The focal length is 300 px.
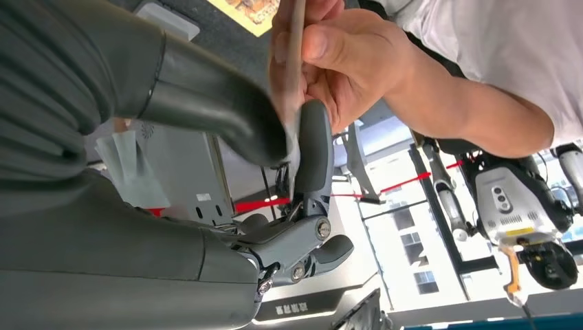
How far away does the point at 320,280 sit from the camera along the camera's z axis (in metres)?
5.12

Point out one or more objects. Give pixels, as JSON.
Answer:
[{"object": "thin card", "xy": [295, 76]}]

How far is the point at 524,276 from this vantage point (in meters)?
1.42

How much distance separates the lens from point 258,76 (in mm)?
2083
